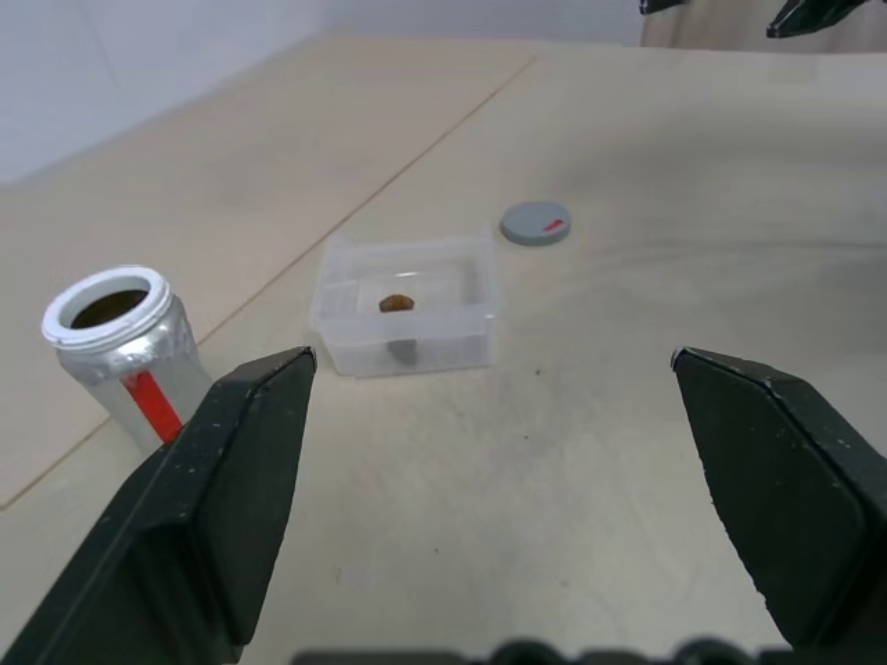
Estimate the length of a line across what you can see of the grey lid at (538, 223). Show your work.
Physical size ≈ 4.8 cm
Edge pixels: (499, 223), (570, 223)
Size in the image = 570 − 499 = 71 px
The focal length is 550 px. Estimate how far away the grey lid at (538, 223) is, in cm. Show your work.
Distance from the camera = focal length × physical size / size in the image = 550 × 4.8 / 71 = 37.2 cm
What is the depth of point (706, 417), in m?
0.093
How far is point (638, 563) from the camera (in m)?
0.206
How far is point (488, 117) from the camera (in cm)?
54.0
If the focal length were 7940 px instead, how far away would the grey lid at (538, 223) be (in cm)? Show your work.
Distance from the camera = focal length × physical size / size in the image = 7940 × 4.8 / 71 = 536.8 cm
